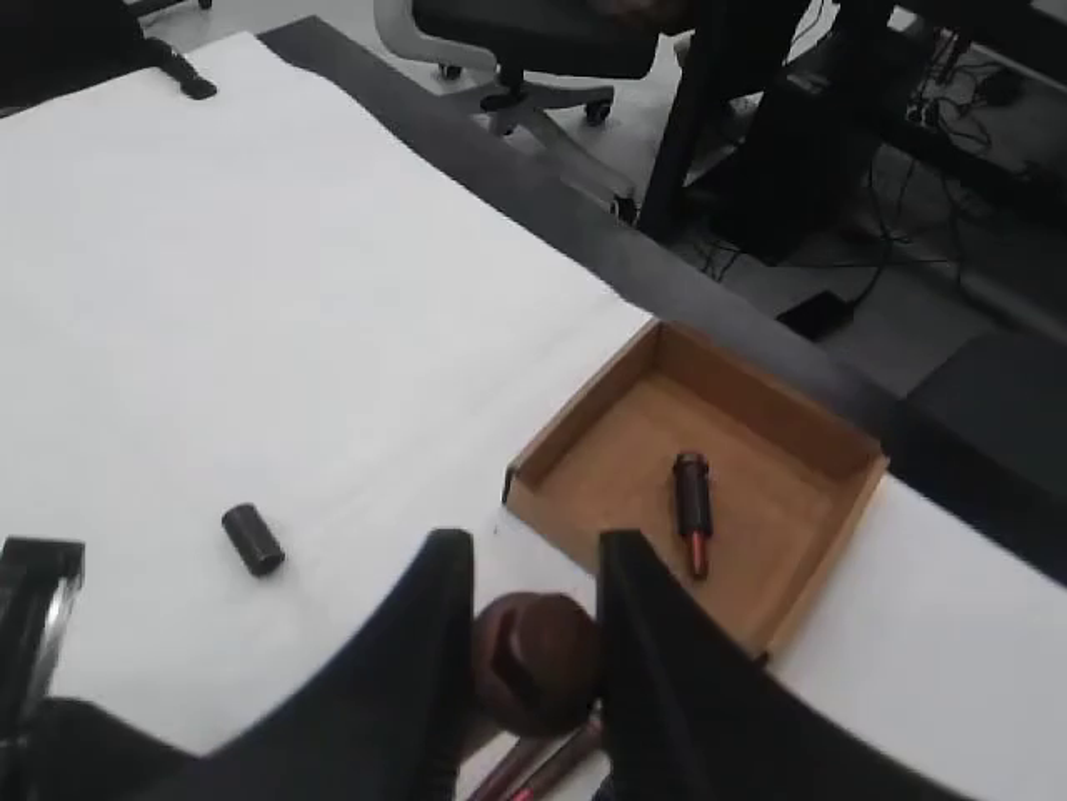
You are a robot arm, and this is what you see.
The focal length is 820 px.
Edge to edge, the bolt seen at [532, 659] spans 0.017 metres.
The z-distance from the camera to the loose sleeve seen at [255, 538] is 0.400 metres.
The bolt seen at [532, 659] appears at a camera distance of 0.107 metres.
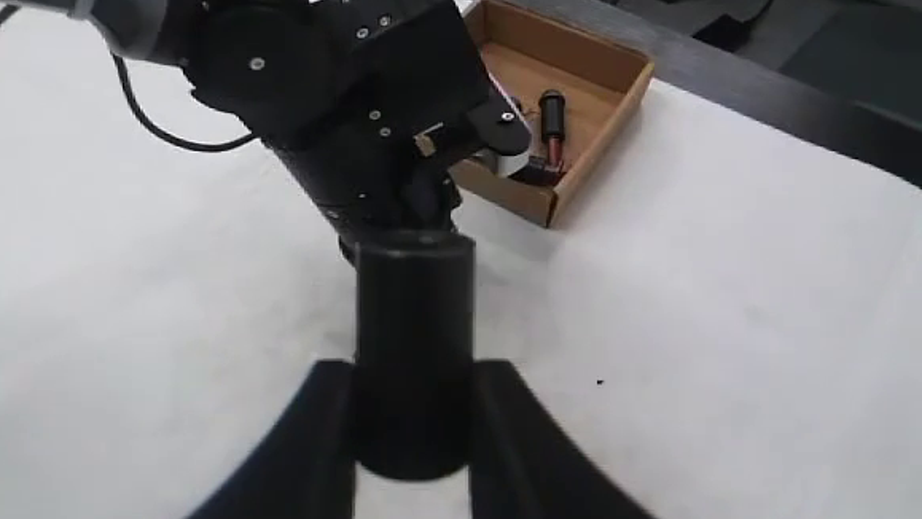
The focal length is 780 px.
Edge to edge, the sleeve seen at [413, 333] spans 0.017 metres.
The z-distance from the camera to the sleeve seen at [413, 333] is 0.112 metres.
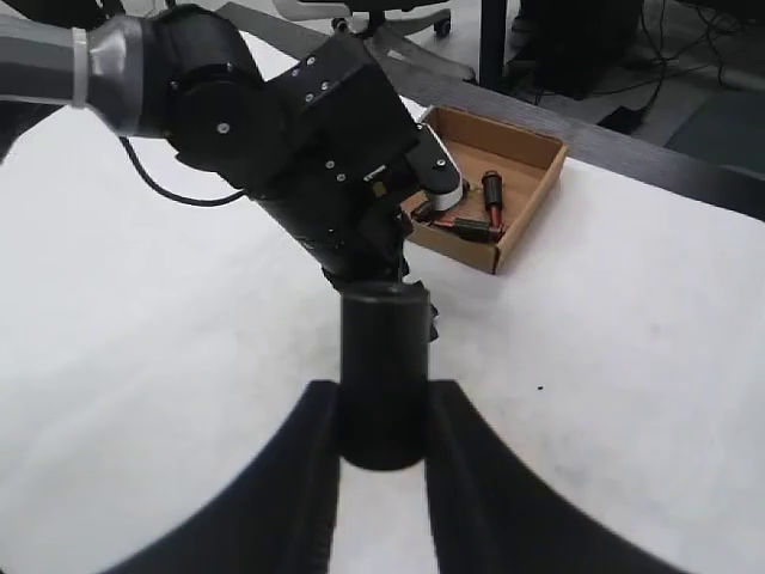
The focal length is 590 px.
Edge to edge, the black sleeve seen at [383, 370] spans 0.017 metres.
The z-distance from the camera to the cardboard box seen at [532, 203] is 0.540 metres.
